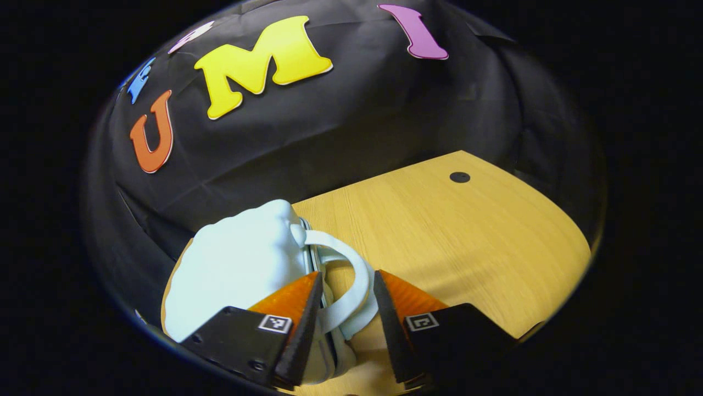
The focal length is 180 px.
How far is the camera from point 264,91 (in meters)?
0.289

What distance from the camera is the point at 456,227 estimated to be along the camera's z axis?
0.257 meters

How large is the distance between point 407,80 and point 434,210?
36.4 cm

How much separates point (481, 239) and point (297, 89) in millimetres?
496

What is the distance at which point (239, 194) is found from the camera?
0.418m

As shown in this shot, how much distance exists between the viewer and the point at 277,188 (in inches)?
17.05

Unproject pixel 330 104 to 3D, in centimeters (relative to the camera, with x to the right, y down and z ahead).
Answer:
(-4.6, -24.6, 33.8)

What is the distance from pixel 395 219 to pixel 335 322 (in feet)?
0.781

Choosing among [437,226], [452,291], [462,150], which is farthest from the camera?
[462,150]

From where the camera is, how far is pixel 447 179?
0.364 metres

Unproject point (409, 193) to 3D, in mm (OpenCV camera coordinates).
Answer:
(130, -15, 365)

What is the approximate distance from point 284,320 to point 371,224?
27.2 cm

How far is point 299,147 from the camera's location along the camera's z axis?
1.252 ft

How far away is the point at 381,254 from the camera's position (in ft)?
0.874

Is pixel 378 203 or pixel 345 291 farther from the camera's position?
pixel 378 203

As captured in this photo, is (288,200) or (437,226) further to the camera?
(288,200)

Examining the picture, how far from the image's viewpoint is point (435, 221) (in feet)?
0.928

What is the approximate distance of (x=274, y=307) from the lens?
0.083 metres

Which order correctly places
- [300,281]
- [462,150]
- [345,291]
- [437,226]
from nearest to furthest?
[300,281] < [345,291] < [437,226] < [462,150]

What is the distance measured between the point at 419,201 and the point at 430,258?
5.80 inches

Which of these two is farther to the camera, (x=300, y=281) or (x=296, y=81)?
(x=296, y=81)

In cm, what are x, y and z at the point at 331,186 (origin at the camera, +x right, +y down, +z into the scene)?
(-5.2, -4.2, 46.2)

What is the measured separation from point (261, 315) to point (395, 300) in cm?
8.4
